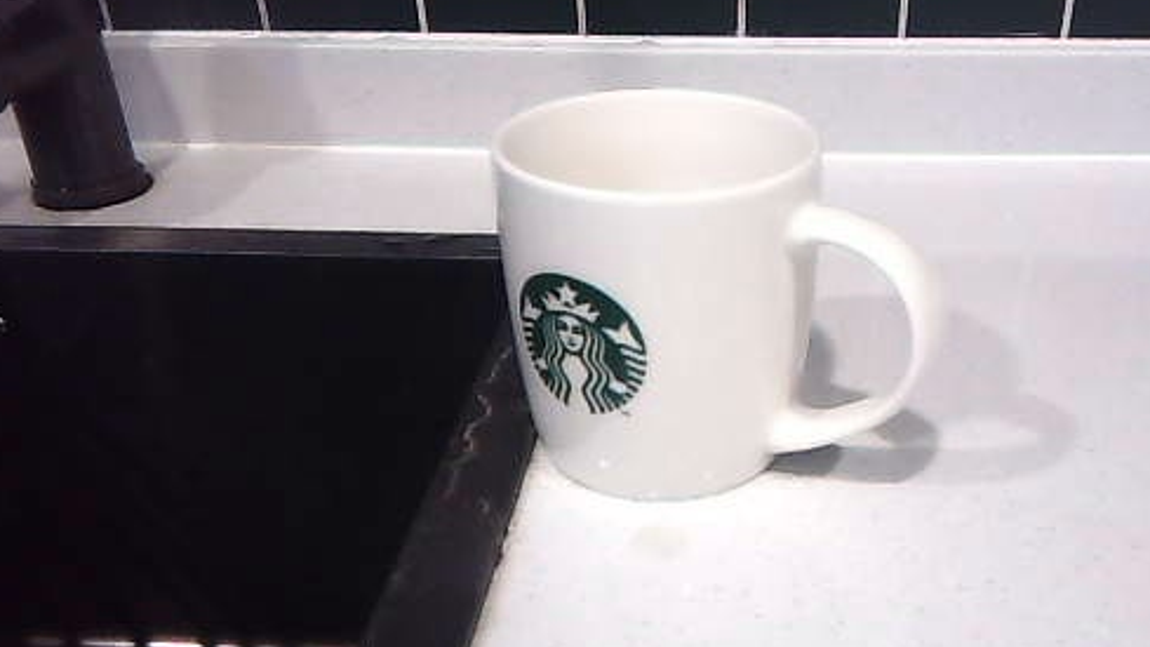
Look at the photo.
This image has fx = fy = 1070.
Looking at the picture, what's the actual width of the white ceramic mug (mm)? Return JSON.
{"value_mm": 106}
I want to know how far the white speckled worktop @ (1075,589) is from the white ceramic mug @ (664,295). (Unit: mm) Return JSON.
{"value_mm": 124}
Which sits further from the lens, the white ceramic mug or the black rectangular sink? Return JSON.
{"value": "black rectangular sink"}
